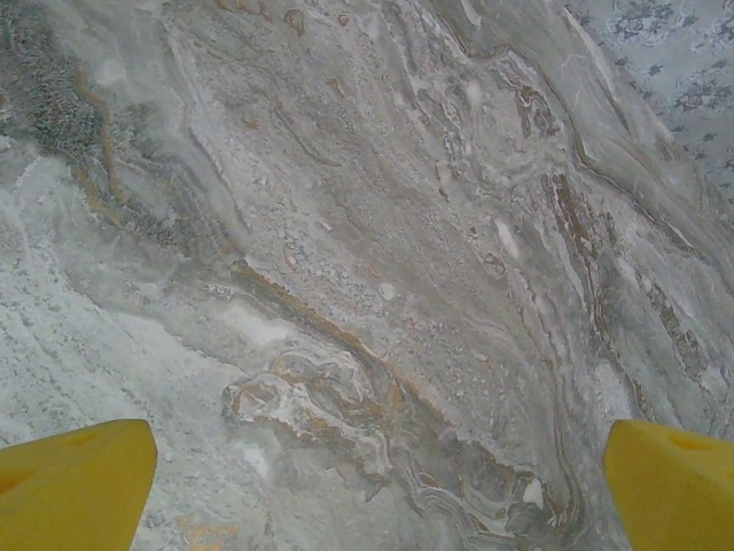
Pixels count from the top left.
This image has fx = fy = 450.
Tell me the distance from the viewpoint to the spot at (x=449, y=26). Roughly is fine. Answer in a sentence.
The camera is 332 mm from the spot at (x=449, y=26).
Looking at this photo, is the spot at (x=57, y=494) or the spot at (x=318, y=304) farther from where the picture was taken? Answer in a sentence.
I think the spot at (x=318, y=304).
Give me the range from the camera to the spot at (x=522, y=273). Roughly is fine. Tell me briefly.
Depth: 334 mm.
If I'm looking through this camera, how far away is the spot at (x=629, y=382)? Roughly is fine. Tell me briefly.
Approximately 386 mm.
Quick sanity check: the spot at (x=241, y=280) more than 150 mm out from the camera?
Yes
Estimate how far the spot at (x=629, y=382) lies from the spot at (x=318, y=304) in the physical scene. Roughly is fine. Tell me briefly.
Straight line: 298 mm.
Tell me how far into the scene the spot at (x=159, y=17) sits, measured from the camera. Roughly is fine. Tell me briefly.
Depth: 223 mm.
